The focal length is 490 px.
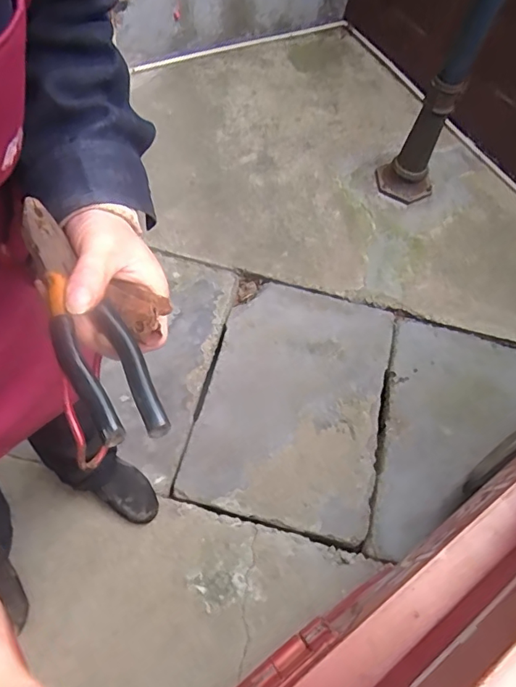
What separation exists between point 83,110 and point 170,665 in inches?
41.69

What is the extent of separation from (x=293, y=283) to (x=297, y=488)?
640 millimetres

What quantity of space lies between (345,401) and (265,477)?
304mm

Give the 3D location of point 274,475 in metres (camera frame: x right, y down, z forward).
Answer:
(0.042, 0.328, 1.219)

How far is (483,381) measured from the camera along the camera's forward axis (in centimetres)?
143.0

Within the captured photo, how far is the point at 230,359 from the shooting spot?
1.390 m

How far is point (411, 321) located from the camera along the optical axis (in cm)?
148.6

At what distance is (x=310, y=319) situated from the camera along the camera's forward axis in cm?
146.8

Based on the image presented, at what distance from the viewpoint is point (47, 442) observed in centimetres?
101.4

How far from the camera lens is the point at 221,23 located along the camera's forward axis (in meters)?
2.086

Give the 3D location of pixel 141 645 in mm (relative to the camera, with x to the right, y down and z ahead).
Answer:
(-245, 635, 1031)

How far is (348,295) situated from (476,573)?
1.165m

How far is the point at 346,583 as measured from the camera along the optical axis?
44.18 inches

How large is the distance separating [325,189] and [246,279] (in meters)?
0.482

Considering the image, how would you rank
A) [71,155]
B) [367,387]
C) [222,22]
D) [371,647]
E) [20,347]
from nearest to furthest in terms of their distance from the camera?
[71,155] < [371,647] < [20,347] < [367,387] < [222,22]

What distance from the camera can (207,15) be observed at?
2.038 m

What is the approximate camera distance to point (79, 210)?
1.150ft

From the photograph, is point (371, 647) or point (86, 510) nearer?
point (371, 647)

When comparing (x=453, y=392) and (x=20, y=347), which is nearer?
(x=20, y=347)

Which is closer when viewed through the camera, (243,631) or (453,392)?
(243,631)

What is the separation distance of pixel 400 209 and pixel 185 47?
1.181 metres

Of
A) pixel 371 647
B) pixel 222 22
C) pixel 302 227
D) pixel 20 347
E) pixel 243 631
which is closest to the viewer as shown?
pixel 371 647

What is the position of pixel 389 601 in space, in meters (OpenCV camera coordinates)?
(0.115, 0.227, 0.432)
